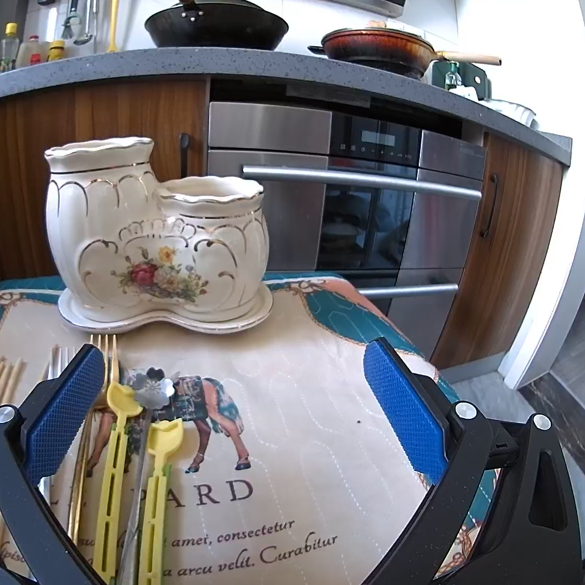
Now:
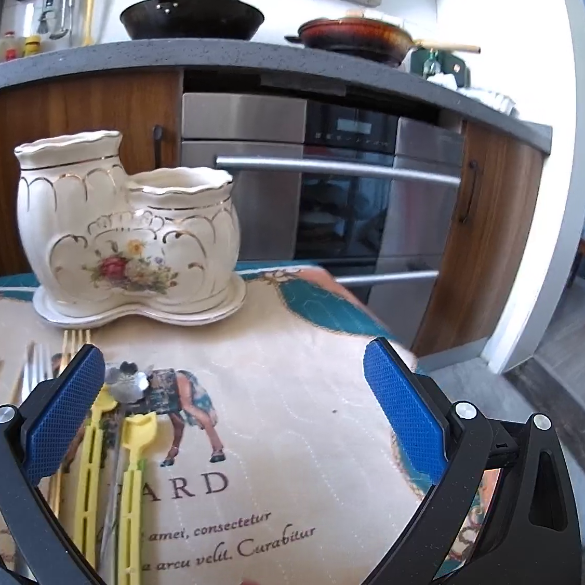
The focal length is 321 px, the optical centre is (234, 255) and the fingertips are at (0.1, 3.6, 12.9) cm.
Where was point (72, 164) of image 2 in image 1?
[103, 170]
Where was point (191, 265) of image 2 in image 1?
[222, 274]
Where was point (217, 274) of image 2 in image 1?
[247, 284]
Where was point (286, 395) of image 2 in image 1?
[311, 405]
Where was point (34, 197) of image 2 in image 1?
[64, 201]
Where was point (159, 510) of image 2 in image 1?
[183, 516]
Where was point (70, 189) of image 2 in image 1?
[102, 195]
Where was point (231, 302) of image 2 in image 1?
[258, 311]
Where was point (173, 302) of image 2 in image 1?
[201, 310]
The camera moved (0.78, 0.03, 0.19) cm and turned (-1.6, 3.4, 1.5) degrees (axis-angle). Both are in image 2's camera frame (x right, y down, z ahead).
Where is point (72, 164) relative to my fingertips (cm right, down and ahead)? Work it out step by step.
Same point in image 1: (103, 170)
Lens distortion: too large to triangulate
Estimated depth ≈ 18.3 cm
Right of the camera ≈ -10.5 cm
Down from the camera ≈ -5.9 cm
From the fingertips = (right, down, depth) - fingertips = (-10.5, -5.9, 18.3) - (0.1, 3.6, 12.9) = (-10.6, -9.5, 5.4) cm
Between the fingers? no
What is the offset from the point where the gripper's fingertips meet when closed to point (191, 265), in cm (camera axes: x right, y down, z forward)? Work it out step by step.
Same point in image 1: (222, 274)
Lens distortion: small
Without the rotation = (222, 274) rotated by (1.6, -3.4, -1.5) degrees = (203, 266)
Disparity in x = 203 - 191 = 12 px
Pixels from centre = 203 - 234 = -31 px
Depth = (focal length × move right - pixels from centre × move ahead) / disparity = (321 × 0.78 - (-31) × 0.19) / 12 = (250.38 - (-5.89)) / 12 = 256.27 / 12 = 21.4 cm
Right of the camera = (x - centre x) × depth / focal length = (191 - 234) × 21.4 / 321 = -2.9 cm
Down from the camera = (y - centre y) × depth / focal length = (265 - 255) × 21.4 / 321 = 0.7 cm
From the fingertips = (right, down, depth) - fingertips = (-2.9, 0.7, 21.4) - (0.1, 3.6, 12.9) = (-3.0, -2.9, 8.5) cm
Between the fingers? no
